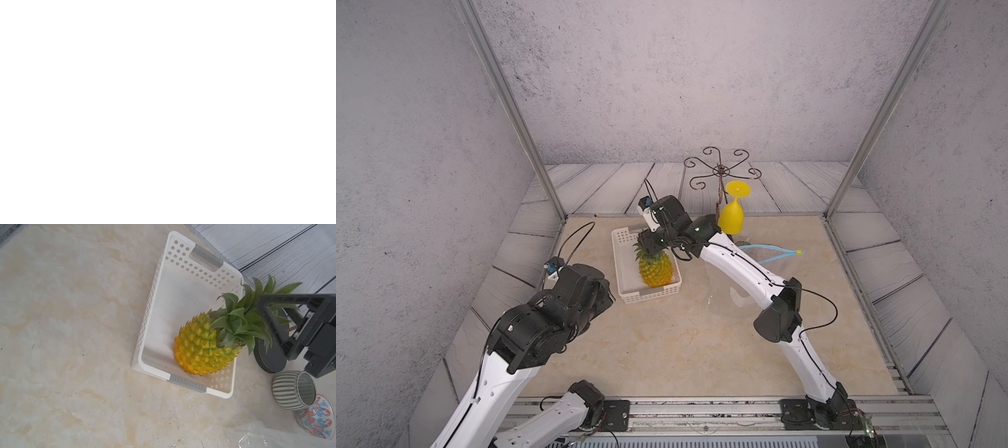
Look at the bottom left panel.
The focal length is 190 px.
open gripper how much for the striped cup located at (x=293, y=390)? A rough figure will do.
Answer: It measures about 11cm.
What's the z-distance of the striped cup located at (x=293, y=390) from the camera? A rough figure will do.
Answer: Somewhere near 49cm.
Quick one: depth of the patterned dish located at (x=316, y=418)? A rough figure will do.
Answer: Looks like 54cm.
